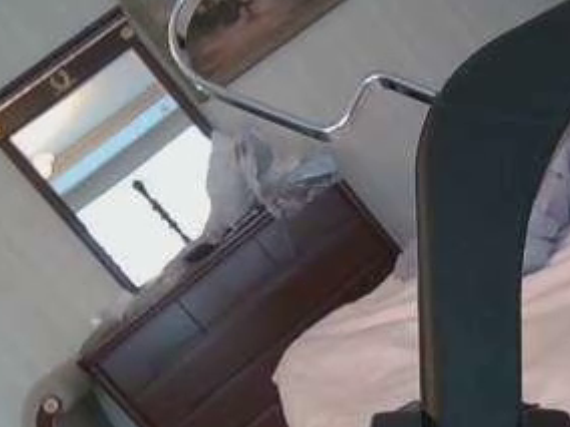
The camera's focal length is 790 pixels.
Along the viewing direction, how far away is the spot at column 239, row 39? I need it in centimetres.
347.2 centimetres
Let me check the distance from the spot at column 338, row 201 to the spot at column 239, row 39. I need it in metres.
0.932 metres
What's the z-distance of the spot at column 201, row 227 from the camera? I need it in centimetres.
338.7 centimetres
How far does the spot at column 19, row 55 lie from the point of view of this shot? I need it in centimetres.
341.4 centimetres
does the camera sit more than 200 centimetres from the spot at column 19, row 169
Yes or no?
yes
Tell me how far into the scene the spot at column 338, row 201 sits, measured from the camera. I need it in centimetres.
298.3 centimetres
